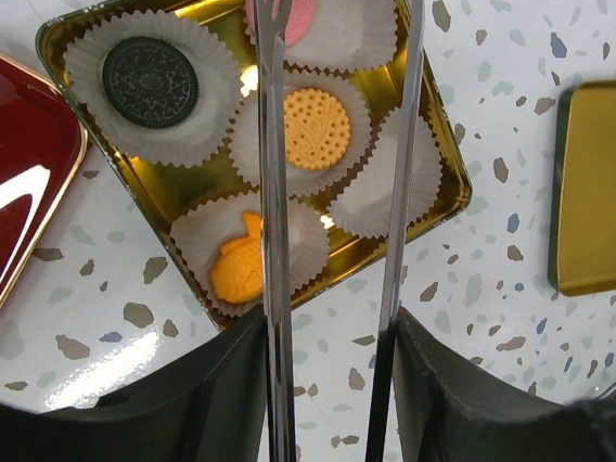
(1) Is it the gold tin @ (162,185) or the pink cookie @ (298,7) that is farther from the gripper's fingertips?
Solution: the pink cookie
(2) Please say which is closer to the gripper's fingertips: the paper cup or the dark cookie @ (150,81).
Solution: the dark cookie
